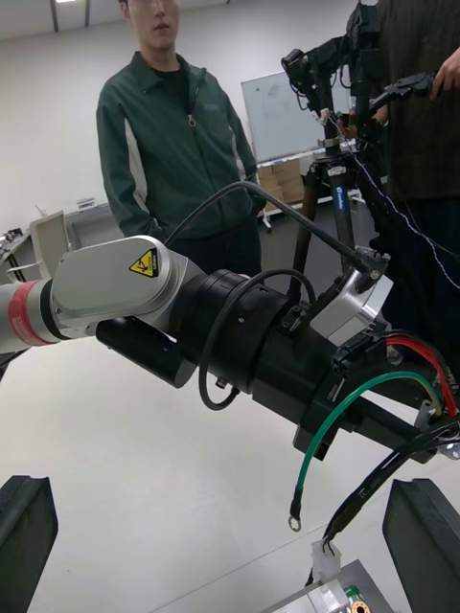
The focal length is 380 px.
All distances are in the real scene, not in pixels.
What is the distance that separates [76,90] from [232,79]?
1.797 metres

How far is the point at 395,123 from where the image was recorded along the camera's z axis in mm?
1221

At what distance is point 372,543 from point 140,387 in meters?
0.487

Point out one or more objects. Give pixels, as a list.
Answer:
- small pale plug [325,559]

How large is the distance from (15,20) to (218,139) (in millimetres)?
4096

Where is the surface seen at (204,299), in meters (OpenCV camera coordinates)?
(-0.015, -0.006, 0.290)

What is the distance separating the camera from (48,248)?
2822 millimetres

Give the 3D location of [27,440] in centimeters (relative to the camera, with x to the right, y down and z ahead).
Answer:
(-35.1, 23.6, 66.4)

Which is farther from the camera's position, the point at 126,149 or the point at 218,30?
the point at 218,30

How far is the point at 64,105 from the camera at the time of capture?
13.355 feet

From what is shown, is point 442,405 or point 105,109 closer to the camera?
point 442,405

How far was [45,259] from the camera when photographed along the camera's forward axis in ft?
9.196

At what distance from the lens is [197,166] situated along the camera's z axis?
45.09 inches

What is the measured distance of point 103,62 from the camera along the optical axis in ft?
13.276

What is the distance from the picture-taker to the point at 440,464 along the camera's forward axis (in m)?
0.425

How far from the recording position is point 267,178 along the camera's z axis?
469.7cm

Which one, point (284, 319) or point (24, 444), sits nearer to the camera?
point (284, 319)

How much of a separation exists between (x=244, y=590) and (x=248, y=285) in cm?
29.8
